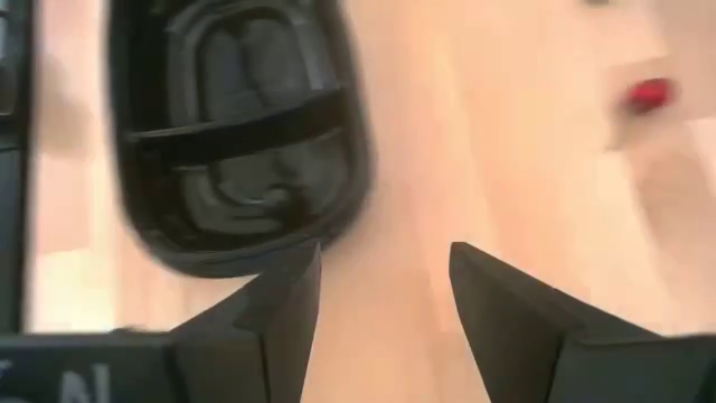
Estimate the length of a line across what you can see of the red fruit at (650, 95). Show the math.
Physical span ≈ 1.9 cm
Opposite edges: (646, 81), (655, 109)
Span in pixels = sqrt((655 - 646)^2 + (109 - 81)^2) = 29 px
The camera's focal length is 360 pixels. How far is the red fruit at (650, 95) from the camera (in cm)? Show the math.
Distance = focal length * physical span / span in pixels = 360 * 1.9 / 29 = 23.6 cm
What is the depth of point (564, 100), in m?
0.245
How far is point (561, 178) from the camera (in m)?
0.236
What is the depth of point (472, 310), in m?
0.091
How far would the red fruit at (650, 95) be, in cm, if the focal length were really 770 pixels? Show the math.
Distance = focal length * physical span / span in pixels = 770 * 1.9 / 29 = 50.4 cm
